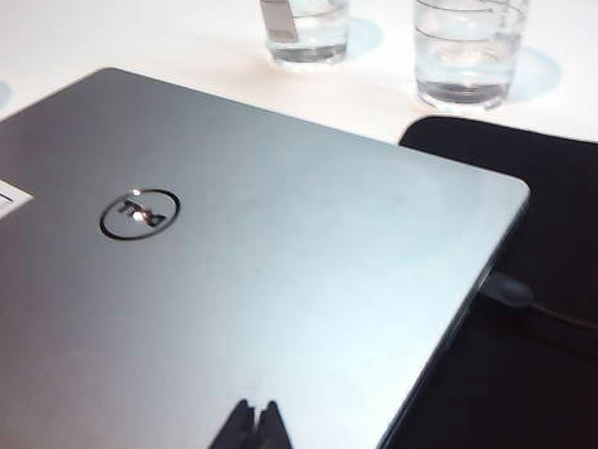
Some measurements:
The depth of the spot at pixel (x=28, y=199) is 30.9 cm.
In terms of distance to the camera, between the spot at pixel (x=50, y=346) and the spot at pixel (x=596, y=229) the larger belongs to the spot at pixel (x=596, y=229).
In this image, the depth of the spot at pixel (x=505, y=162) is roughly 32.0 cm.
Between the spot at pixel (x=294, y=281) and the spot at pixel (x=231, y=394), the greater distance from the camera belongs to the spot at pixel (x=294, y=281).
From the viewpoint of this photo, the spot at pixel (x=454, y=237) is 25.5 cm away.
